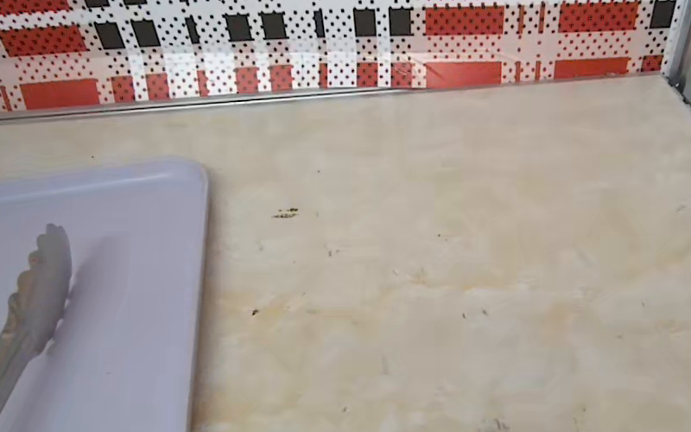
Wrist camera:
Input: What depth would a depth sensor at the camera report for the spot at (x=387, y=129)?
Output: 44.4 cm
Input: Which sits further from the lens, the spot at (x=53, y=216) or the lilac tray seen at (x=115, y=350)?
Output: the spot at (x=53, y=216)
Input: Range to the spot at (x=473, y=335)?
Output: 28.3 cm
